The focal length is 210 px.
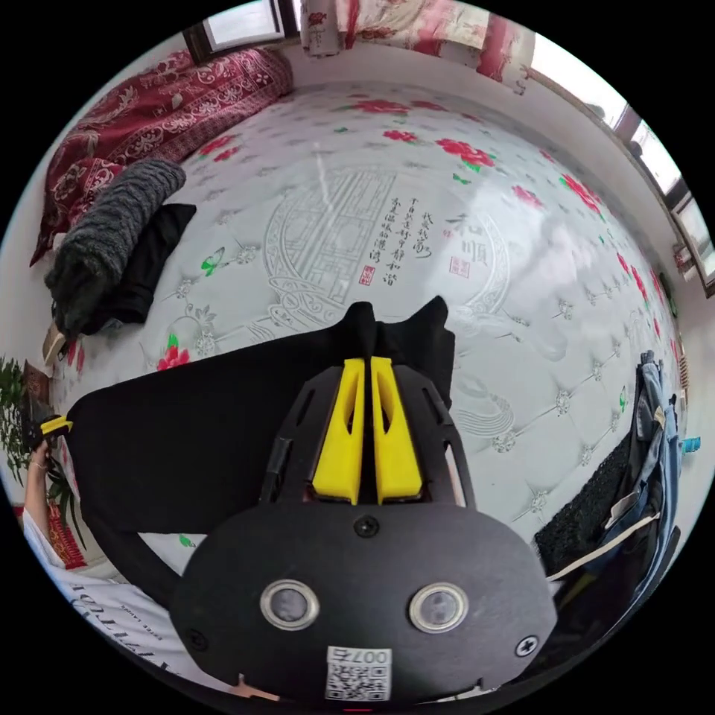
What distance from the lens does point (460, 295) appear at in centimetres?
25.0

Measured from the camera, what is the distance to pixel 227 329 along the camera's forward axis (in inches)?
9.80

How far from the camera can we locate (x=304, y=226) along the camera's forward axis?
0.28 meters

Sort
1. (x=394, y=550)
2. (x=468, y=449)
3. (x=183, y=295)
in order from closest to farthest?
1. (x=394, y=550)
2. (x=468, y=449)
3. (x=183, y=295)

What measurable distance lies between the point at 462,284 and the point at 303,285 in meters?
0.21

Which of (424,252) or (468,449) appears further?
(424,252)

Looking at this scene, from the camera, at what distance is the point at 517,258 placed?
26.1 centimetres

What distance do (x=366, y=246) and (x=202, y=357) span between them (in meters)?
0.28

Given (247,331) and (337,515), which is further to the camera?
(247,331)

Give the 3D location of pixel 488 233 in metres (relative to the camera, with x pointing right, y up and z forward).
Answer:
(0.219, 0.221, 0.270)

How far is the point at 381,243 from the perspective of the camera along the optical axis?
26.6 centimetres

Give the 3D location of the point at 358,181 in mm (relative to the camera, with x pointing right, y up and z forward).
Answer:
(0, 333, 293)

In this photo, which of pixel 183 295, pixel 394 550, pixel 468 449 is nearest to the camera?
pixel 394 550

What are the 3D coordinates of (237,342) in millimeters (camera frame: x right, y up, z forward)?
(-158, 30, 245)

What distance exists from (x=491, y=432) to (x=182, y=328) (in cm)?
45.8

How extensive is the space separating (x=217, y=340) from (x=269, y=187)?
1.049 feet

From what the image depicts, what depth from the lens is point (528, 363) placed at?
231 mm

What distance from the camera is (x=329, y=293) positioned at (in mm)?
253

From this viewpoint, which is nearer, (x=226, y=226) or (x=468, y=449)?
(x=468, y=449)

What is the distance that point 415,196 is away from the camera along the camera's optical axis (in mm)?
284

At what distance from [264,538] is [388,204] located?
0.40 meters

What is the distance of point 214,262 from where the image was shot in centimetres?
27.0

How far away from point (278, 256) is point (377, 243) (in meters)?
0.14
